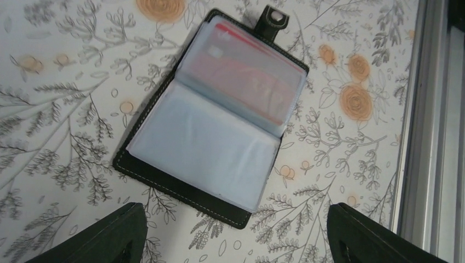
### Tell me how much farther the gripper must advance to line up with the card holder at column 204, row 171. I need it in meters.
0.066 meters.

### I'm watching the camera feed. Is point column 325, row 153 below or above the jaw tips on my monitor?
In the image, point column 325, row 153 is above the jaw tips.

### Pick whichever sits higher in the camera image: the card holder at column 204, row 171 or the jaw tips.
In the camera image, the card holder at column 204, row 171 appears higher than the jaw tips.

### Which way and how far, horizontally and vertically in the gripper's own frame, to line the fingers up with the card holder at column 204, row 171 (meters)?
Move 0.023 meters left and 0.024 meters down.

